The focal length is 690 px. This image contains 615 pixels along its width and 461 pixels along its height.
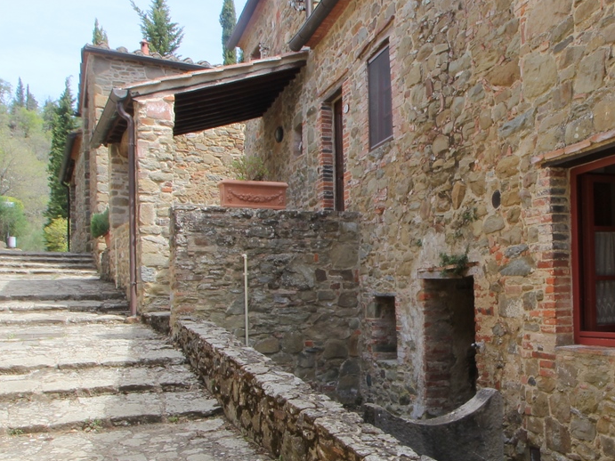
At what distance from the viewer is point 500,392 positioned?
18.3ft

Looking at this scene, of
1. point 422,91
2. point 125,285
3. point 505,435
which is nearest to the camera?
point 505,435

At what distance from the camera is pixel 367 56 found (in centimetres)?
906

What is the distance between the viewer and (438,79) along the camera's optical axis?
6.92m

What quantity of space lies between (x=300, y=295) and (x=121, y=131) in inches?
184

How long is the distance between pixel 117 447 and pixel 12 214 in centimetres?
2437

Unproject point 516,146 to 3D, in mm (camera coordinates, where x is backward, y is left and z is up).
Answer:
(-5455, -1709, 689)

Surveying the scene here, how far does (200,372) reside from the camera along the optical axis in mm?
7295

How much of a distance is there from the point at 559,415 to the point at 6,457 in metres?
4.00

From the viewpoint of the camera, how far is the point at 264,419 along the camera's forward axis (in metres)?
5.22

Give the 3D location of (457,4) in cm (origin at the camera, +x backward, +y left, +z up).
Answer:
(-664, -146, 215)

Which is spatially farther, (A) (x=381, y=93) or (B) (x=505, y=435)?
(A) (x=381, y=93)

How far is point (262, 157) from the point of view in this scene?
14.3 metres

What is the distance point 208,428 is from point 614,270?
360 cm

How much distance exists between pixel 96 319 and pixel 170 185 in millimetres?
2155

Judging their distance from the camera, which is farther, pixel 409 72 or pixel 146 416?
pixel 409 72

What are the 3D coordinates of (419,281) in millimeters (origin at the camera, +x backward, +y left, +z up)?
(-7500, -1257, -569)

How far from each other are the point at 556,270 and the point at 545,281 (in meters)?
0.13

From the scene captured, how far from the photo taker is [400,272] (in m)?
8.03

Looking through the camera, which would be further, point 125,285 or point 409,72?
point 125,285

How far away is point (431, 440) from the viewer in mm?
5503

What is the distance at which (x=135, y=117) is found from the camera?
1075 centimetres

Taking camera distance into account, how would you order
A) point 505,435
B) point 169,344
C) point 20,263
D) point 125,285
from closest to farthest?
point 505,435
point 169,344
point 125,285
point 20,263
